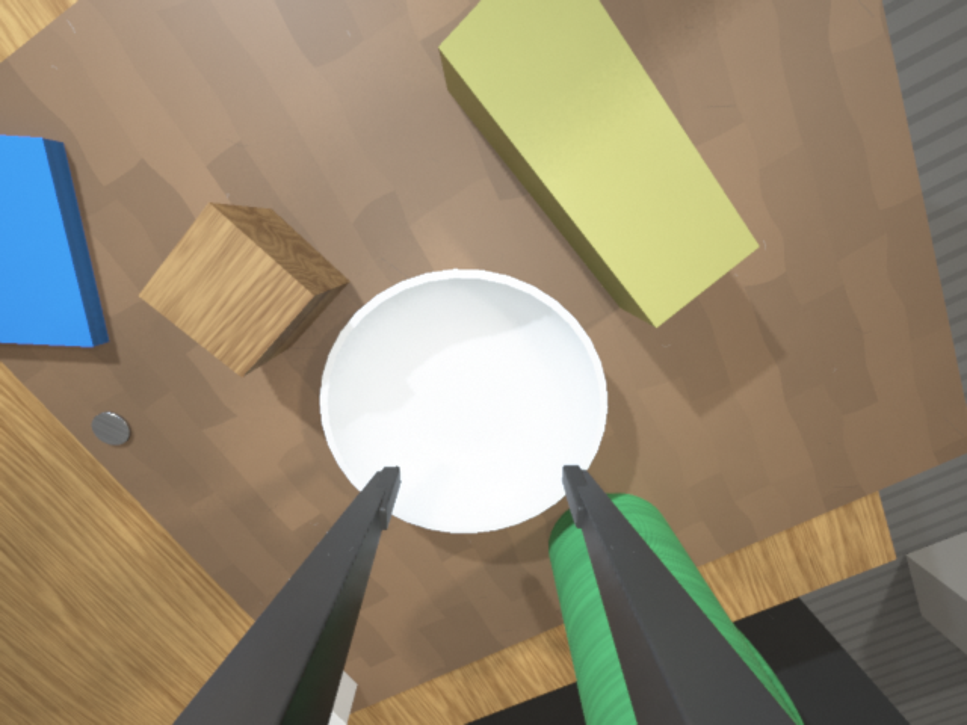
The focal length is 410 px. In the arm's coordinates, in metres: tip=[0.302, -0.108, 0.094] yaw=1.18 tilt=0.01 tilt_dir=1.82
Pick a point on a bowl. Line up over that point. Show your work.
Bowl: at (464, 399)
Spot straight below the gripper: (480, 400)
Gap right in the image ~ -0.008 m
Gap up in the image ~ 0.001 m
Image right, in the arm's axes = (cos(yaw), sin(yaw)) = (cos(1.18), sin(1.18)) = (0.381, 0.925)
Image up, in the arm's axes = (-sin(yaw), cos(yaw)) = (-0.925, 0.381)
Move = gap right * image right + gap up * image up = -0.008 * (0.381, 0.925) + 0.001 * (-0.925, 0.381) = (-0.004, -0.007) m
Goal = tip + move = (0.302, -0.108) + (-0.004, -0.007) = (0.298, -0.115) m
Length of the move = sqrt((-0.004)**2 + (-0.007)**2) = 0.008 m
Lined up already (within 0.02 m)? 0.008 < 0.02, so yes
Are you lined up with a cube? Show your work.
Cube: at (244, 284)
Spot straight below the gripper: (480, 400)
Gap right in the image ~ -0.087 m
Gap up in the image ~ 0.065 m
Image right, in the arm's axes = (cos(yaw), sin(yaw)) = (cos(1.18), sin(1.18)) = (0.381, 0.925)
Image up, in the arm's axes = (-sin(yaw), cos(yaw)) = (-0.925, 0.381)
Move = gap right * image right + gap up * image up = -0.087 * (0.381, 0.925) + 0.065 * (-0.925, 0.381) = (-0.093, -0.056) m
Goal = tip + move = (0.302, -0.108) + (-0.093, -0.056) = (0.209, -0.164) m
Length of the move = sqrt((-0.093)**2 + (-0.056)**2) = 0.109 m
Lined up (within 0.02 m)? 0.109 >= 0.02, so no
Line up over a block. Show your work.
Block: at (596, 148)
Spot straight below the gripper: (480, 400)
Gap right in the image ~ 0.040 m
Gap up in the image ~ 0.111 m
Image right, in the arm's axes = (cos(yaw), sin(yaw)) = (cos(1.18), sin(1.18)) = (0.381, 0.925)
Image up, in the arm's axes = (-sin(yaw), cos(yaw)) = (-0.925, 0.381)
Move = gap right * image right + gap up * image up = 0.040 * (0.381, 0.925) + 0.111 * (-0.925, 0.381) = (-0.087, 0.079) m
Goal = tip + move = (0.302, -0.108) + (-0.087, 0.079) = (0.215, -0.029) m
Length of the move = sqrt((-0.087)**2 + 0.079**2) = 0.118 m
Lined up already (within 0.02 m)? 0.118 >= 0.02, so no
